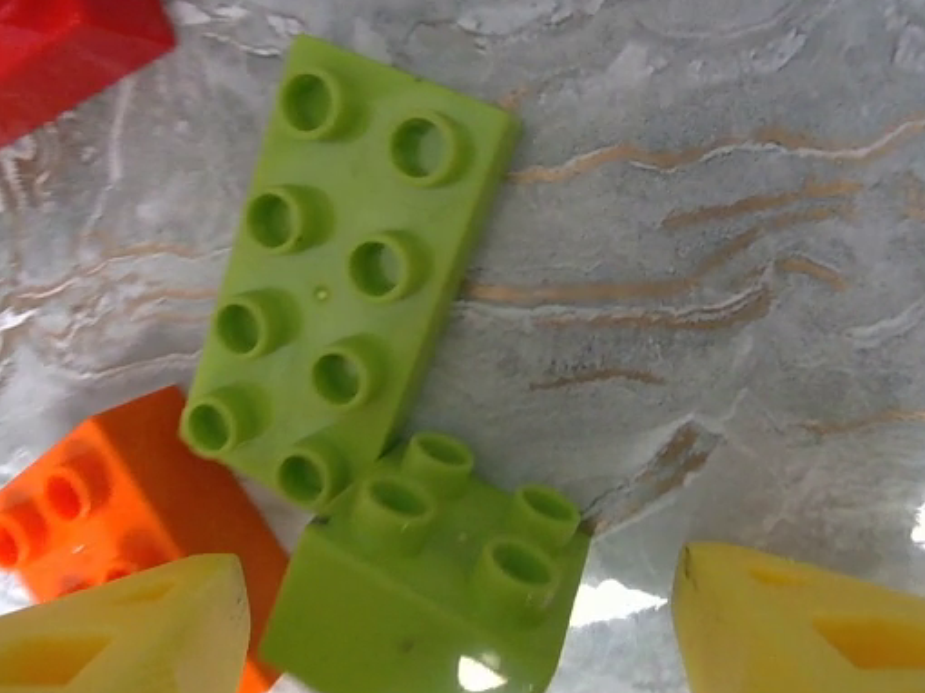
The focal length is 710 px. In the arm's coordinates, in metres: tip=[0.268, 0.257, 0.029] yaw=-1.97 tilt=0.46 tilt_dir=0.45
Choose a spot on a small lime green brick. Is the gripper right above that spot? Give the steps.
Small lime green brick: at (430, 606)
Going straight down, the gripper lands at: (460, 582)
Offset right in the picture ≈ 0.002 m
Offset up in the picture ≈ 0.005 m (measured parallel to the ground, though from here the point appears below the landing spot)
Picture right, in the arm's axes = (cos(yaw), sin(yaw)) = (cos(-1.97), sin(-1.97)) = (-0.389, -0.921)
Picture up, in the arm's axes = (-sin(yaw), cos(yaw)) = (0.921, -0.389)
Move = offset right · picture right + offset up · picture up = 0.002 · (-0.389, -0.921) + 0.005 · (0.921, -0.389) = (0.004, -0.004) m
Target = tip + move = (0.268, 0.257) + (0.004, -0.004) = (0.272, 0.253) m
Length of the move = √(0.004² + (-0.004)²) = 0.006 m
Lined up (within 0.02 m)? 0.006 < 0.02, so yes
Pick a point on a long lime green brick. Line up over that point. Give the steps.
Long lime green brick: at (352, 296)
Going straight down, the gripper lands at: (460, 582)
Offset right in the picture ≈ -0.016 m
Offset up in the picture ≈ 0.037 m
Picture right, in the arm's axes = (cos(yaw), sin(yaw)) = (cos(-1.97), sin(-1.97)) = (-0.389, -0.921)
Picture up, in the arm's axes = (-sin(yaw), cos(yaw)) = (0.921, -0.389)
Move = offset right · picture right + offset up · picture up = -0.016 · (-0.389, -0.921) + 0.037 · (0.921, -0.389) = (0.040, 0.000) m
Target = tip + move = (0.268, 0.257) + (0.040, 0.000) = (0.308, 0.257) m
Length of the move = √(0.040² + 0.000²) = 0.040 m
Lined up already (within 0.02 m)? 0.040 ≥ 0.02, so no
